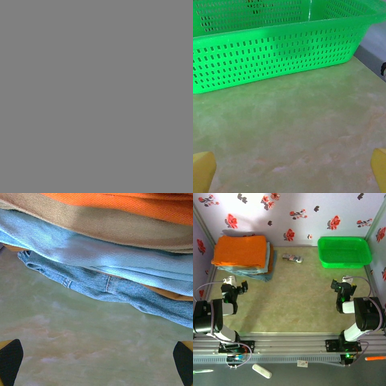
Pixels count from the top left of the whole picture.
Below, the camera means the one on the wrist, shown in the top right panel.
Pointing the fingers straight at the green basket at (x=269, y=56) calls for a shift of 3cm to the left and 3cm up.
Measured along the approach axis, the fingertips are short of the green basket at (x=269, y=56) by 15cm.
